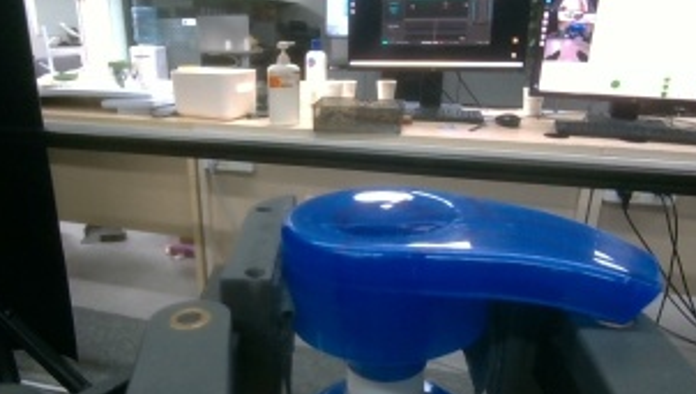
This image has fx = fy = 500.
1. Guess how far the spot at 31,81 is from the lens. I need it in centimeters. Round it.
111 centimeters
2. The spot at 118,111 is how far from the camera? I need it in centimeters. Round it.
166 centimeters
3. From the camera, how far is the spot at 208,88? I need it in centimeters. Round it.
159 centimeters
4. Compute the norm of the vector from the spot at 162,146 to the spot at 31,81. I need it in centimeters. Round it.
36 centimeters
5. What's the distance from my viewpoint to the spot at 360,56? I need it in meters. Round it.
1.80 meters
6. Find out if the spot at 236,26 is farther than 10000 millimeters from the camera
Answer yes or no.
No
